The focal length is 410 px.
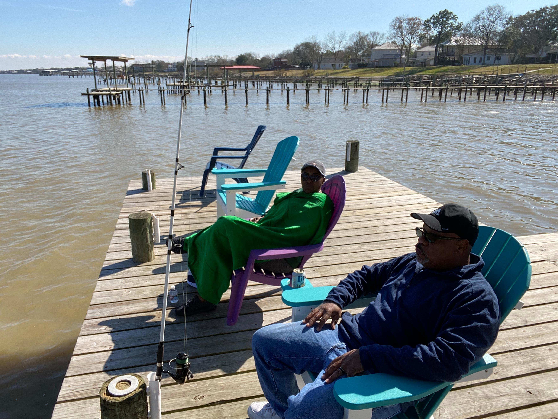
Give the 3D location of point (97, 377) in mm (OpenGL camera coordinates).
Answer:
(-1111, -1028, -2460)

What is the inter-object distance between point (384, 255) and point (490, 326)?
279 centimetres

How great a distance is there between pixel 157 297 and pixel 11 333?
206 centimetres

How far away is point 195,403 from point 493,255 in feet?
5.80

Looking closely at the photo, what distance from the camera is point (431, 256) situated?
1.72m

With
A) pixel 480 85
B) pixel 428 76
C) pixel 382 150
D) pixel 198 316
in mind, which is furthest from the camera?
pixel 428 76

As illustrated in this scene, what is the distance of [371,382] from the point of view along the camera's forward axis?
1469mm

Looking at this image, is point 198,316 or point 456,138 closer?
point 198,316

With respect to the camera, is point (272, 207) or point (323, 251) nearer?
point (272, 207)

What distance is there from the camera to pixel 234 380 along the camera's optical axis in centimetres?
247

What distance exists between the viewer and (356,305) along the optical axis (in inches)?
88.3

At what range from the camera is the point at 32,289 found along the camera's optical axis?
514cm

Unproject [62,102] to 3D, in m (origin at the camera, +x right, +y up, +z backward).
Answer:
(-20.51, 10.15, -38.35)

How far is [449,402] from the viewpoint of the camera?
7.62ft

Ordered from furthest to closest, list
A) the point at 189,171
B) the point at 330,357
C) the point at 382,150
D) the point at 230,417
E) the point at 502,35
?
the point at 502,35 > the point at 382,150 > the point at 189,171 > the point at 230,417 > the point at 330,357

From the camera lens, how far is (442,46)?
73141 millimetres

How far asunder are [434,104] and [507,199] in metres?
25.6

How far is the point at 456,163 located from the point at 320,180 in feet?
34.8

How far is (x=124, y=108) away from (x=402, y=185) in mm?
29896

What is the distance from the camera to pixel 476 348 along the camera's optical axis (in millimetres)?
1479

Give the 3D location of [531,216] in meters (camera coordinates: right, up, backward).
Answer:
(5.06, -0.14, -8.26)

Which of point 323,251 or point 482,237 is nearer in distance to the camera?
point 482,237

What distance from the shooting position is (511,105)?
30657 mm
